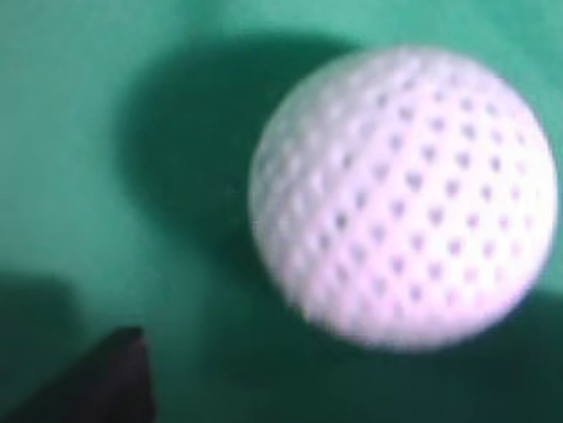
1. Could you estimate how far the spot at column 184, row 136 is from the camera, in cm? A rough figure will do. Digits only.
15
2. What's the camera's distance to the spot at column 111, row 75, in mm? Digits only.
154
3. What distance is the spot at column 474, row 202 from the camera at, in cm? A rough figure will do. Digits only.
11
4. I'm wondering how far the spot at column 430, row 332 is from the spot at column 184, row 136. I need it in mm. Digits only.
58
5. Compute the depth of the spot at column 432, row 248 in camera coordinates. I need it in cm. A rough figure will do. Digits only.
11
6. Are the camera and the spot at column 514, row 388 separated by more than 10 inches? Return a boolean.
False
